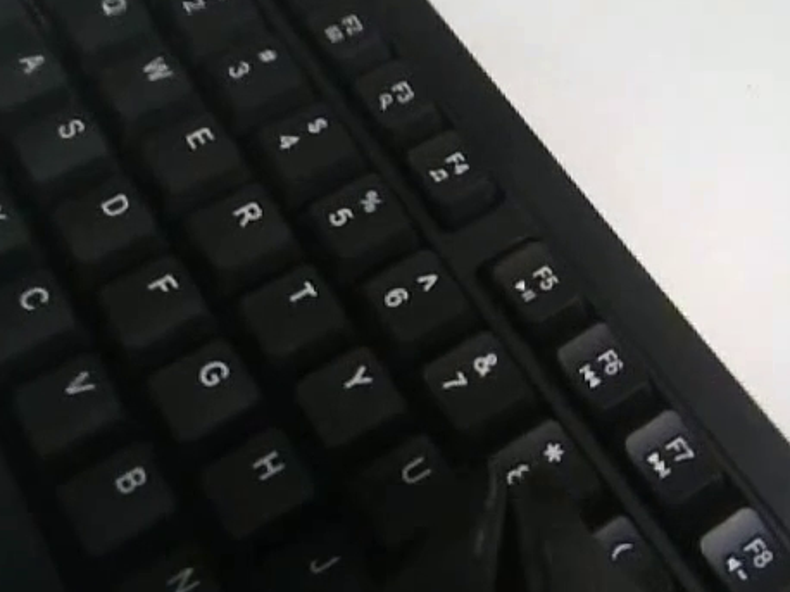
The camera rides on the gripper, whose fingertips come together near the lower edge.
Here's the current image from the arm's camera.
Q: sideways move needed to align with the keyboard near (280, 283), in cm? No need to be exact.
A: 4 left
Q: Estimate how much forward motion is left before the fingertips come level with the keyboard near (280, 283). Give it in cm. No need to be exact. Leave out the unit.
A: 4
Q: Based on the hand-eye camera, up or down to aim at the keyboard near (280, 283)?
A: up
